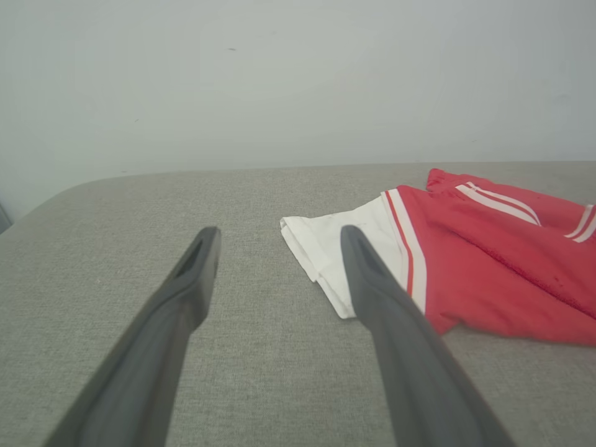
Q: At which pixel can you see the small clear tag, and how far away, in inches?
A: I'd need a view that shows the small clear tag, and this one doesn't.
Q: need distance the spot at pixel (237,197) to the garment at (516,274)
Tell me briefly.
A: About 11.7 in.
